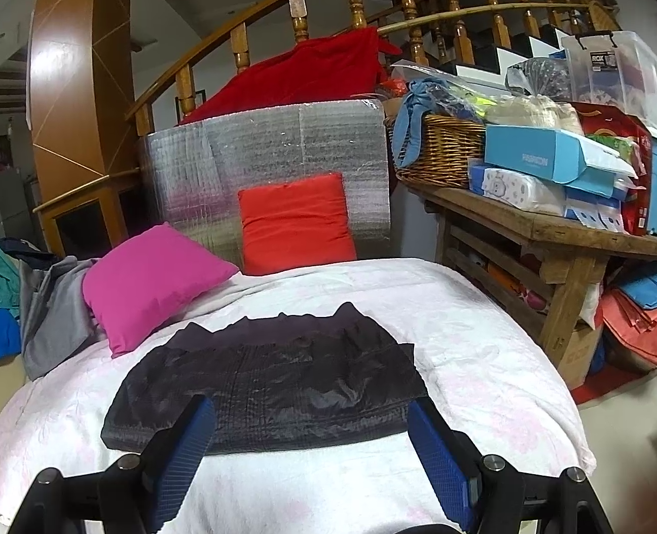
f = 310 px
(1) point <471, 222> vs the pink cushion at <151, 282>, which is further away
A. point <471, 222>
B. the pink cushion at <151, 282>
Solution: A
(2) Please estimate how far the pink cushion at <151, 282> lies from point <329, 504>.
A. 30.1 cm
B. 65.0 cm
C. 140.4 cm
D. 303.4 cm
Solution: B
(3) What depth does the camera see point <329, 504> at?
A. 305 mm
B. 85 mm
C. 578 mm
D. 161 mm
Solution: A
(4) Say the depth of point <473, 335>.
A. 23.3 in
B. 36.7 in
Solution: A
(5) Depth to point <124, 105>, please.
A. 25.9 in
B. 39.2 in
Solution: B
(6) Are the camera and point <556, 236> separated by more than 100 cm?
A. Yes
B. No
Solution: B
